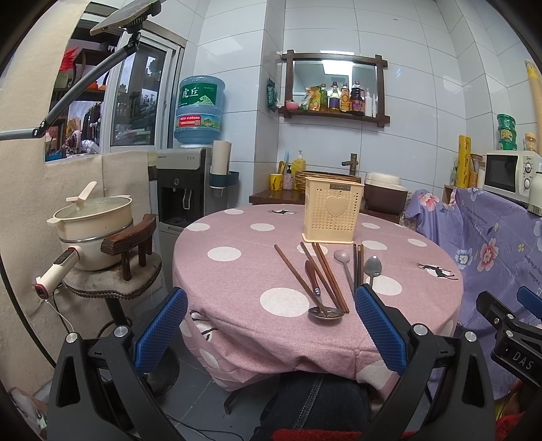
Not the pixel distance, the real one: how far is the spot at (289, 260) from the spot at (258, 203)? 0.712 m or so.
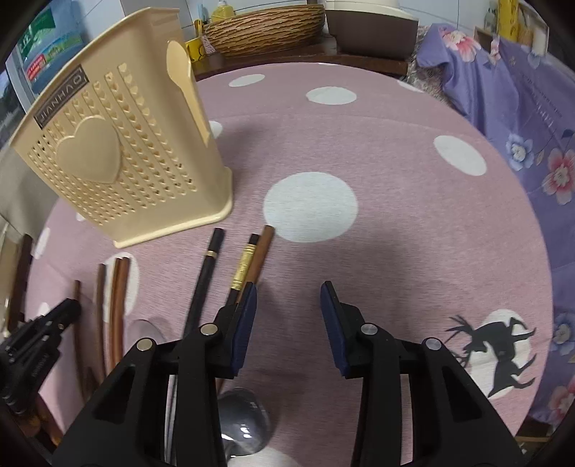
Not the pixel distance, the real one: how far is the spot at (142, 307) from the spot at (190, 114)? 0.140 m or so.
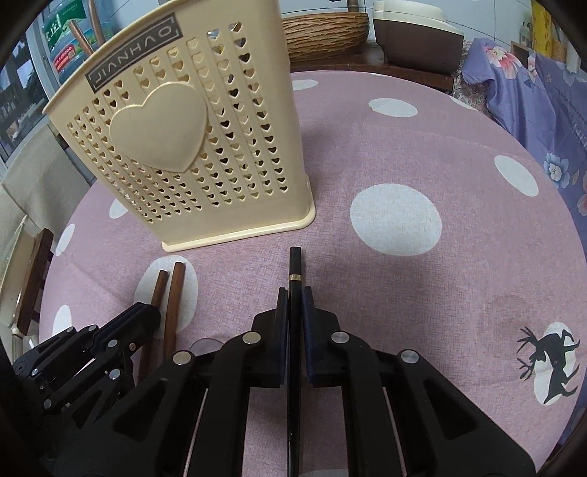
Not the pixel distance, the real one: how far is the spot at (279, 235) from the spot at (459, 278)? 0.128 m or so.
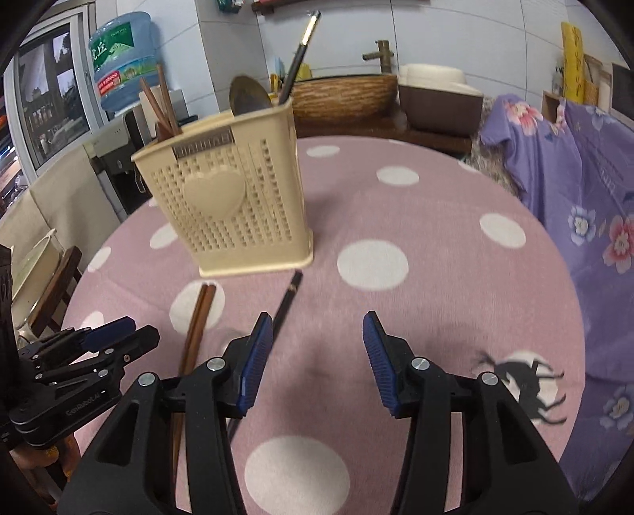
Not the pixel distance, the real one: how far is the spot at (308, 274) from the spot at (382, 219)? 0.117 m or so.
